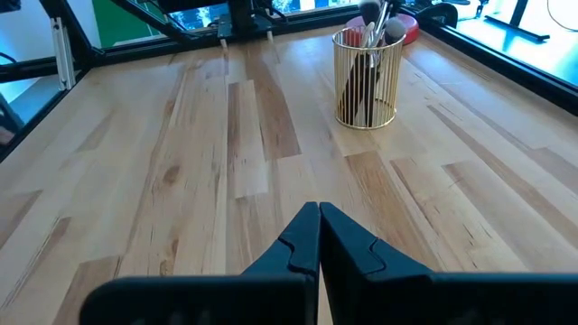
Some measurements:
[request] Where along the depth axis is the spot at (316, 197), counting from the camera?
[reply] The camera sees the spot at (316, 197) at a depth of 285 millimetres.
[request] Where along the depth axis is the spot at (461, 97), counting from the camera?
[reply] The camera sees the spot at (461, 97) at a depth of 391 millimetres.
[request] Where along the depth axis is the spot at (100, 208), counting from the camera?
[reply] The camera sees the spot at (100, 208) at a depth of 305 millimetres.
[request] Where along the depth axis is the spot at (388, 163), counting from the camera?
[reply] The camera sees the spot at (388, 163) at a depth of 309 millimetres.
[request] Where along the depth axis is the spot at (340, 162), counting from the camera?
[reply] The camera sees the spot at (340, 162) at a depth of 319 millimetres.
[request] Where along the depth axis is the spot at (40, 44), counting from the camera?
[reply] The camera sees the spot at (40, 44) at a depth of 630 millimetres.
